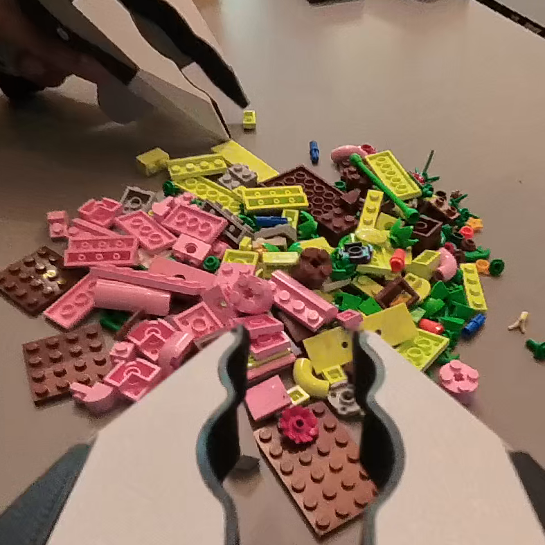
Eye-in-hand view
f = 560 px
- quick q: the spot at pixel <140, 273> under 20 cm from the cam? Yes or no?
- no
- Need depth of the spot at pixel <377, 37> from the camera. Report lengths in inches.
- 19.5 in
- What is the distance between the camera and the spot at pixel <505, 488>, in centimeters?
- 7.8 cm
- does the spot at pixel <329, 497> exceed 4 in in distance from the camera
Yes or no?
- yes
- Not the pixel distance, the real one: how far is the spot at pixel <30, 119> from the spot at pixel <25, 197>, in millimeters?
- 86 mm
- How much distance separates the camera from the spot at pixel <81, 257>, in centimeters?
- 26.9 cm
